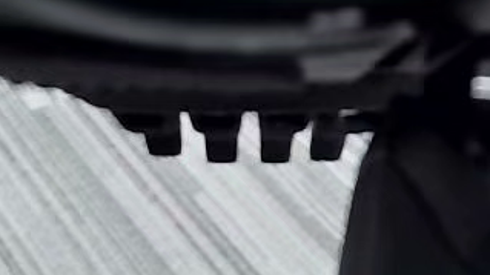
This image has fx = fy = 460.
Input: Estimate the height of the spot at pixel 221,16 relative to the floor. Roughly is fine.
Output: Its height is 496 mm.
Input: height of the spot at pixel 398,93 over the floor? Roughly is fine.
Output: Its height is 491 mm.
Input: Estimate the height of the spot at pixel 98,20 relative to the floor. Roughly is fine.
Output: It's 492 mm up.
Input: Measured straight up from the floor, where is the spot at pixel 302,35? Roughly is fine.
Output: Its height is 496 mm.
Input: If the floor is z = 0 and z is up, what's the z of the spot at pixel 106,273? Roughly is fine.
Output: It's 0 mm up.
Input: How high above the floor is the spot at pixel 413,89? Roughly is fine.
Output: Its height is 493 mm.
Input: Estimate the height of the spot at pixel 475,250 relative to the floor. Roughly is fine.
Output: It's 490 mm up.
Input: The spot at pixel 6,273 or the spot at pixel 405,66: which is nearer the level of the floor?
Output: The spot at pixel 6,273 is lower.
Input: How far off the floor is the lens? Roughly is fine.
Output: It's 524 mm up.
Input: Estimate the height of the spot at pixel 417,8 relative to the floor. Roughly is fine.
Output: It's 502 mm up.
